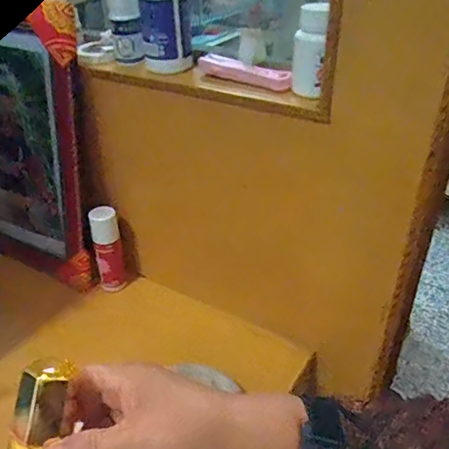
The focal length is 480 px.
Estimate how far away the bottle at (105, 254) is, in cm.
62.8
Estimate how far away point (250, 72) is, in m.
0.47
